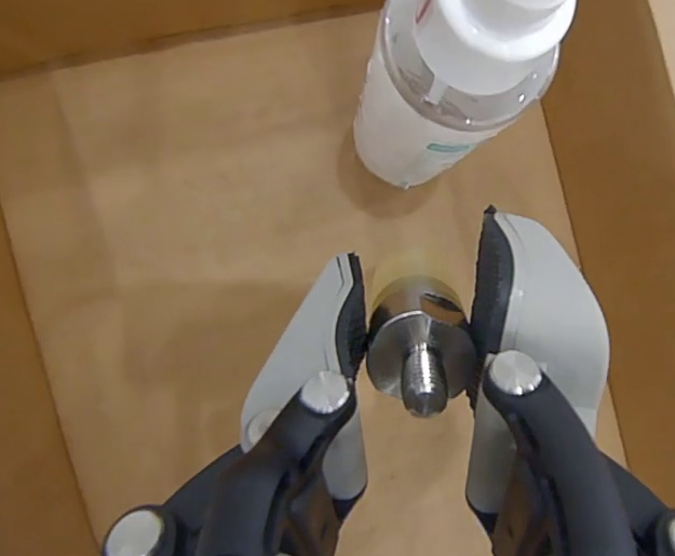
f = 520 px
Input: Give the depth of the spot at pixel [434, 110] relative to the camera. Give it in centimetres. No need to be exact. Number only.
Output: 11
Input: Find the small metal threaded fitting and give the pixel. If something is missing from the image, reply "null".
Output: [413, 347]
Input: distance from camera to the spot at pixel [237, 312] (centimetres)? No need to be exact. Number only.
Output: 20
